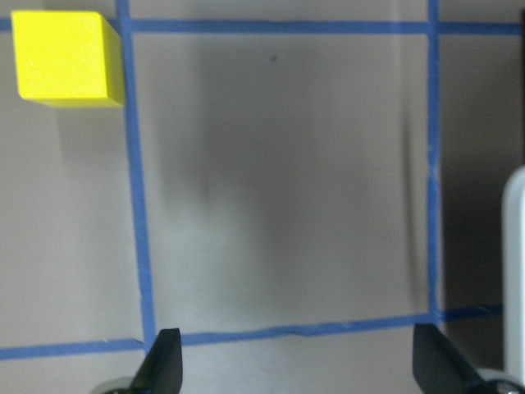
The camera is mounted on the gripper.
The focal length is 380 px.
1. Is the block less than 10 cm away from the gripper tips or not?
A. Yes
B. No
B. No
